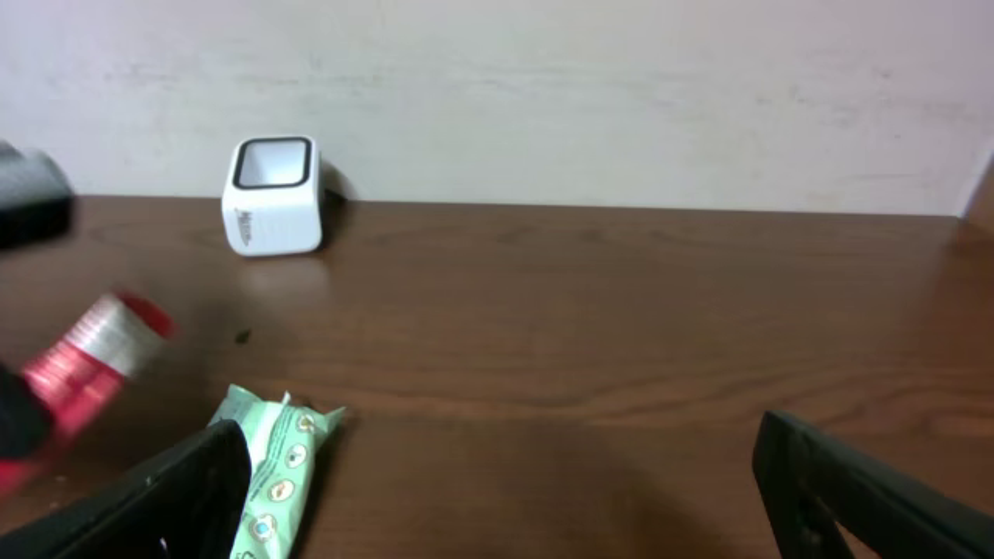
> Tell me which way, left or right, the TCP should go for the pale green packet at x=288, y=429. Answer in a sentence.
The side of the gripper that the pale green packet at x=288, y=429 is on is the left.
> Forward distance along the gripper's axis, fingertips to the pale green packet at x=288, y=429? Answer in a sentence.
The gripper's remaining advance to be level with the pale green packet at x=288, y=429 is 0.134 m.
